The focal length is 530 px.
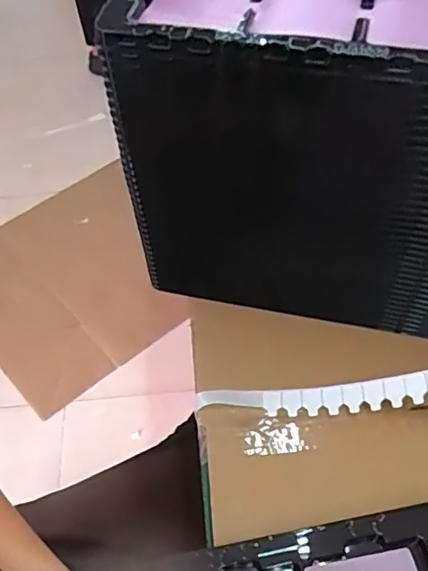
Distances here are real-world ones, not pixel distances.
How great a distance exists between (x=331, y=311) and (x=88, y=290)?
3.738ft

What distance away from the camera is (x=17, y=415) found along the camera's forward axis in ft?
4.478

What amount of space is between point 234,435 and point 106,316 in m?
1.124

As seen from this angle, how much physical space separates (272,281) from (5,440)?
3.361ft

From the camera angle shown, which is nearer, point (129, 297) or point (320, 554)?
point (320, 554)

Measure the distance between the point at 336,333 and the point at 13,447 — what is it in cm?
102.9

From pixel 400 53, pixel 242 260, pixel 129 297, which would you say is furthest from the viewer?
pixel 129 297

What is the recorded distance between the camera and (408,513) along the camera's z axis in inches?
17.02

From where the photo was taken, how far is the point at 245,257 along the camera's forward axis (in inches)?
22.83

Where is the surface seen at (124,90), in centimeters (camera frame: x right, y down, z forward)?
(-6.9, -14.7, 44.8)

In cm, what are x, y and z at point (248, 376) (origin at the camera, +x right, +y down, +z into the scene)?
(4.0, 10.7, 59.5)

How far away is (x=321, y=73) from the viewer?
389mm

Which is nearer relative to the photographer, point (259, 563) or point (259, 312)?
point (259, 563)

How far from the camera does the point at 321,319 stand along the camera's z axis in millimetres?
595

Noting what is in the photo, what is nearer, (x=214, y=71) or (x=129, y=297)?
(x=214, y=71)

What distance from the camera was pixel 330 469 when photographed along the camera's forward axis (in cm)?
47.4

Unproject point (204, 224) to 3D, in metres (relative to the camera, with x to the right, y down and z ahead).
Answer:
(-0.009, -0.057, 0.560)

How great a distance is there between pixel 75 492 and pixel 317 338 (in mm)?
335

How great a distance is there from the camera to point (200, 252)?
58.3 cm

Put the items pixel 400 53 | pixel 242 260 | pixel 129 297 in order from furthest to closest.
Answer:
pixel 129 297, pixel 242 260, pixel 400 53

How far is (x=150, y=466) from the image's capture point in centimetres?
68.3

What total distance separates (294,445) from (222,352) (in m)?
0.142

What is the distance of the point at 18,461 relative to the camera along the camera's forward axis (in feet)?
4.251
